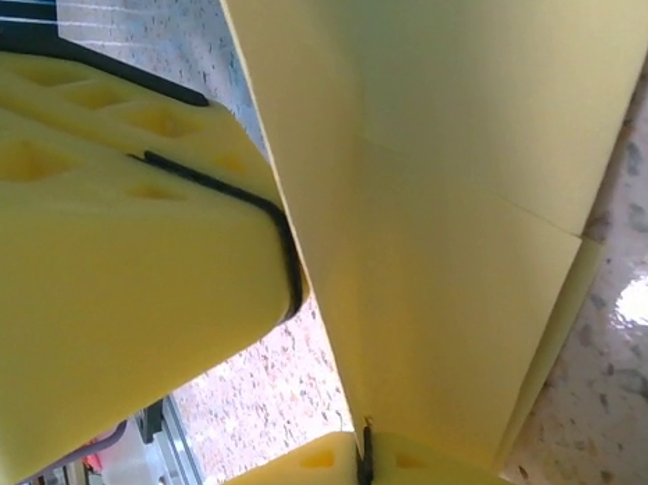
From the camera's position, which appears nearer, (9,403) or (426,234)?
(9,403)

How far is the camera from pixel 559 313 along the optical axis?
0.076m

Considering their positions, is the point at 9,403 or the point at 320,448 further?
the point at 320,448

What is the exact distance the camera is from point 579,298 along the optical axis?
0.242ft

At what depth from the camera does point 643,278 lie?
65 millimetres

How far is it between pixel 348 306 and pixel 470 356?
2.2 cm

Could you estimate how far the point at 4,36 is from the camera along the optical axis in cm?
9.7

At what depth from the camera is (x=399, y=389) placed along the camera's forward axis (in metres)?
0.099

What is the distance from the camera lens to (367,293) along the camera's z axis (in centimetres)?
9.8

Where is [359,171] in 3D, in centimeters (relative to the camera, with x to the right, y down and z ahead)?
(0.6, -1.2, 9.7)

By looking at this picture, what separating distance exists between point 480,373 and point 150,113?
0.218 ft

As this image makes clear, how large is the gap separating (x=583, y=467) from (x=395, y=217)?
4.9 centimetres

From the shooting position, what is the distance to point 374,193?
0.315ft

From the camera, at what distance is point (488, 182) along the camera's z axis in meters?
0.081

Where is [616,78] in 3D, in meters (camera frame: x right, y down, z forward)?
(0.036, -0.020, 0.064)

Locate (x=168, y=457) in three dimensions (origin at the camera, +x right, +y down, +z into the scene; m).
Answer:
(-0.096, 0.135, 0.341)

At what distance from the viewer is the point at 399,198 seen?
9.3cm

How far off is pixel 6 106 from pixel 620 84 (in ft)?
0.266

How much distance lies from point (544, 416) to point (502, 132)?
44mm

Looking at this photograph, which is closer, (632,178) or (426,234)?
(632,178)

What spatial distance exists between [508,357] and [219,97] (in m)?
0.137
